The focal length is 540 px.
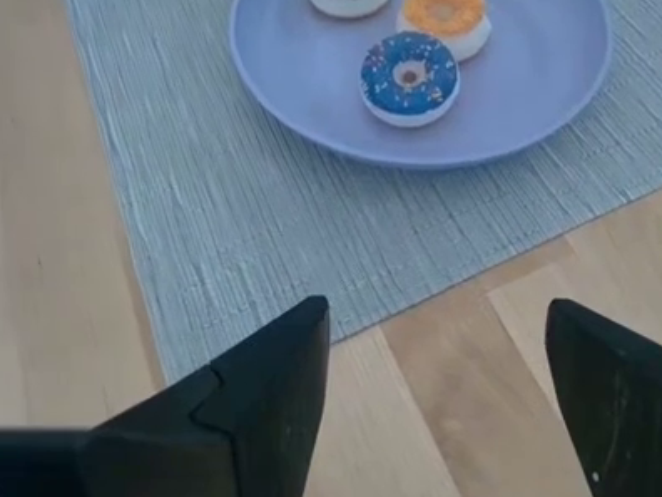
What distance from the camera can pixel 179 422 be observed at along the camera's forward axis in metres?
0.063

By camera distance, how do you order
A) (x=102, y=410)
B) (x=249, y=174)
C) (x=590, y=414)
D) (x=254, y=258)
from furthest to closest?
(x=249, y=174) > (x=254, y=258) > (x=102, y=410) > (x=590, y=414)

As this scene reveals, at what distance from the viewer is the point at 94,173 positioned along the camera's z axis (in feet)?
0.921

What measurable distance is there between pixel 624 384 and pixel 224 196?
0.713 feet

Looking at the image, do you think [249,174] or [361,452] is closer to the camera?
[361,452]

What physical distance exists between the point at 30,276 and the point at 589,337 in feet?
0.799

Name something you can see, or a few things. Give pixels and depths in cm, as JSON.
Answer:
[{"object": "lilac plate", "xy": [542, 59], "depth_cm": 28.5}]

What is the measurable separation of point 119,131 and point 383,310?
16.9 centimetres

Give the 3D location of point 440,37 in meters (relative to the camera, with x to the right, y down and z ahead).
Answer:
(0.057, -0.108, 0.274)

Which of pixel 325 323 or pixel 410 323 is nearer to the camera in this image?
pixel 325 323

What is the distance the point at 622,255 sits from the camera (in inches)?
9.12

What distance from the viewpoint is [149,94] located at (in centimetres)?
30.4

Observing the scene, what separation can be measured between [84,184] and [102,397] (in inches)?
4.27

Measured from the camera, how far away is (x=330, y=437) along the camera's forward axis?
0.208 metres

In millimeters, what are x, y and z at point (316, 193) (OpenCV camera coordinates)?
(-6, -26, 263)

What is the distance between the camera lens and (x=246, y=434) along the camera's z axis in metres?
0.064

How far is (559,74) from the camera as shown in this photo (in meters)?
0.275

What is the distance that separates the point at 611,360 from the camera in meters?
0.078
